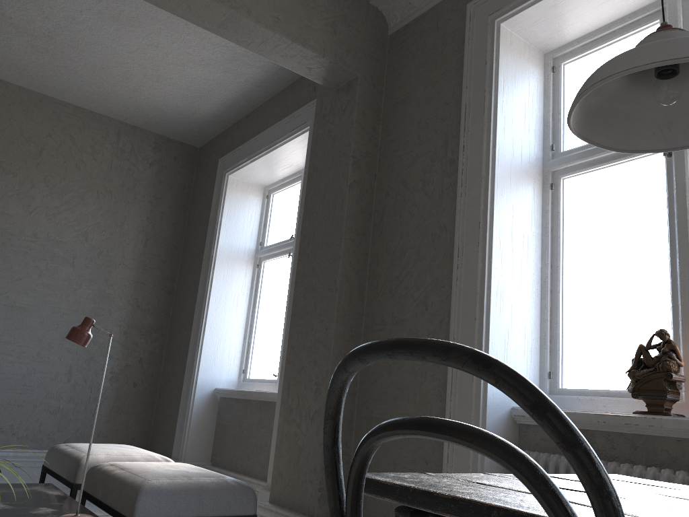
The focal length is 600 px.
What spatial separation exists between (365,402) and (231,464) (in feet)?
6.45

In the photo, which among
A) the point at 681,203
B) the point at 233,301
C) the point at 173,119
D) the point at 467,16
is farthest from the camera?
the point at 173,119

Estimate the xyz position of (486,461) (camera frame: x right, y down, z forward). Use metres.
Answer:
(0.48, 0.84, 2.48)

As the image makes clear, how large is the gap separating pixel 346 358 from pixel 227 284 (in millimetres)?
4681

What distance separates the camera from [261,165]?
199 inches

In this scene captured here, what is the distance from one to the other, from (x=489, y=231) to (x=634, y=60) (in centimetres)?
170

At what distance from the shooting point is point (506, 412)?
8.56ft

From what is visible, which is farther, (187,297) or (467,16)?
(187,297)

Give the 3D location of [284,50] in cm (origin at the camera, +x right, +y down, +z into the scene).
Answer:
(-49, -119, 339)

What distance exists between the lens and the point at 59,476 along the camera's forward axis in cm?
346

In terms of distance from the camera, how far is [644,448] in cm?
220

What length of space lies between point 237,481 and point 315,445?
1.46 ft

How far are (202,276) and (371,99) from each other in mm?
2485

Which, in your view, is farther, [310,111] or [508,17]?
[310,111]

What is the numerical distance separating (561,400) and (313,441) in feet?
4.20

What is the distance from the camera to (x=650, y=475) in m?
2.06

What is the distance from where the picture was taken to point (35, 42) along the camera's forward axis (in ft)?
14.8

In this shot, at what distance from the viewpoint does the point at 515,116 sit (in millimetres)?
2960

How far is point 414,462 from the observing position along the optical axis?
110 inches

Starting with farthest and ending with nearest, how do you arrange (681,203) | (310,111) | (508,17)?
(310,111) → (508,17) → (681,203)

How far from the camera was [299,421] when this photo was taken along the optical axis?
3.27 meters

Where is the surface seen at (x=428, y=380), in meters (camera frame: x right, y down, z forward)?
(0.28, 0.58, 2.84)
